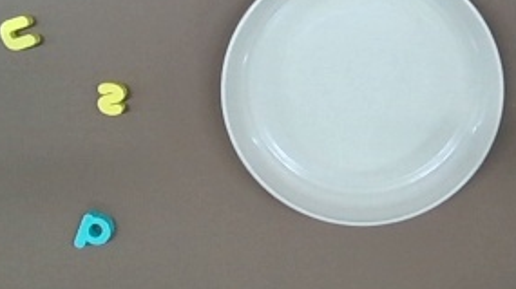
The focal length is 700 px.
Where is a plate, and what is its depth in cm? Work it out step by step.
Position in the image: (363, 89)
Edges: (221, 89), (502, 89)
Span in pixels = 502 - 221 = 281 px
True span: about 19.6 cm
Depth = focal length * true span / span in pixels = 700 * 19.6 / 281 = 48.8 cm
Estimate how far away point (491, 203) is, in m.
0.530
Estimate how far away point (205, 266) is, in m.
0.555
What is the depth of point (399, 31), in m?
0.500
